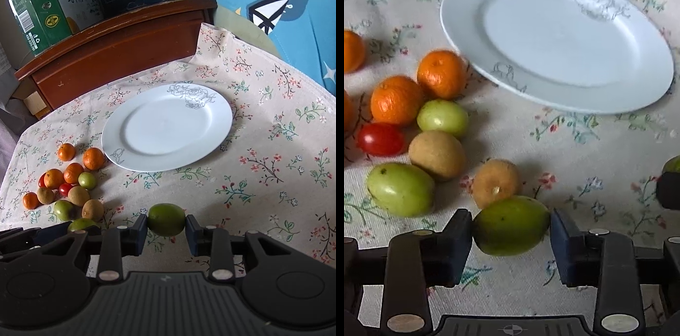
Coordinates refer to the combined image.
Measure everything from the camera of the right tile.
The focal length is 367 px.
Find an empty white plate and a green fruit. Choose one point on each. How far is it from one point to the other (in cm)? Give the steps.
Empty white plate: at (556, 38), depth ≈ 30.2 cm
Green fruit: at (511, 223), depth ≈ 14.1 cm
Offset across the image ≈ 12.0 cm
Depth offset = 30.2 − 14.1 = 16.1 cm
Distance = √(offset across the image² + depth offset²) = √(12.0² + 16.1²) = 20.1 cm
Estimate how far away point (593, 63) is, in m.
0.290
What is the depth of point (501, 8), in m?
0.314
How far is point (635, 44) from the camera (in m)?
0.318
